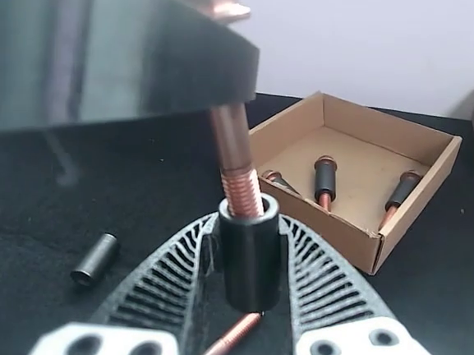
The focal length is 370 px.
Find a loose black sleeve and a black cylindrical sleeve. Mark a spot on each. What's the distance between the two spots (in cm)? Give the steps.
Loose black sleeve: at (94, 258), depth ~ 29.3 cm
Black cylindrical sleeve: at (250, 272), depth ~ 12.0 cm
Gap across the image ~ 13.3 cm
Depth gap = 29.3 - 12.0 = 17.3 cm
Total distance = sqrt(gap across the image**2 + depth gap**2) = sqrt(13.3**2 + 17.3**2) = 21.8 cm
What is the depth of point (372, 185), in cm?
35.9
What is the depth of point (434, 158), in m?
0.36
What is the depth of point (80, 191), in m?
0.39
